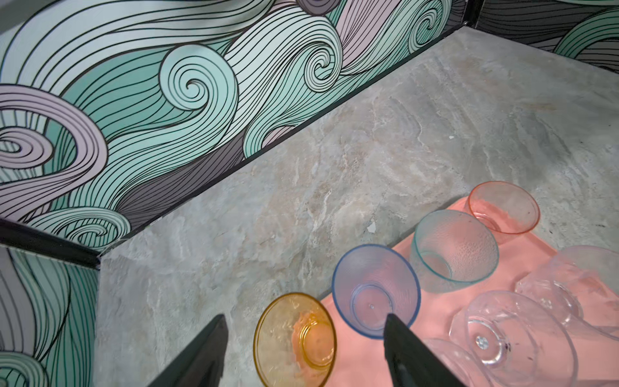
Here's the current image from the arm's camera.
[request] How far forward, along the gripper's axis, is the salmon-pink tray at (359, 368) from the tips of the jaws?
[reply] 10.5 cm
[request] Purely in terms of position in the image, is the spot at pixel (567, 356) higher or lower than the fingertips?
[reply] Lower
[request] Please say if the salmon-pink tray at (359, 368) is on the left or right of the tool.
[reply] Right
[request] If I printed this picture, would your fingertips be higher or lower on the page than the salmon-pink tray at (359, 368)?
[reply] Higher
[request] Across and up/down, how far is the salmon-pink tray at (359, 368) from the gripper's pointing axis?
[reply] Right: 7.5 cm, down: 24.6 cm
